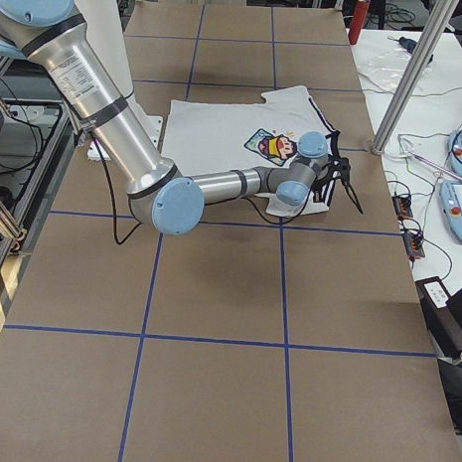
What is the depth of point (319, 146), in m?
0.947
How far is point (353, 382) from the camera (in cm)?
95.6
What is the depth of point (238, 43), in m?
1.934
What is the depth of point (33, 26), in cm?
53.9
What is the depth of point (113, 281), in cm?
112.0
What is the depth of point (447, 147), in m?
1.605
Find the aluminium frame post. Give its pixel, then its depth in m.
(413, 74), 1.154 m
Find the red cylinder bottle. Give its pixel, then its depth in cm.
(360, 16), 199.7 cm
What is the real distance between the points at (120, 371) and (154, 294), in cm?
23.2
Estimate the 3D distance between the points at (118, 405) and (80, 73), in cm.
76.8
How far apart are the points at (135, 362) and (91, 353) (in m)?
0.124
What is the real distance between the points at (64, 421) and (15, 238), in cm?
152.0
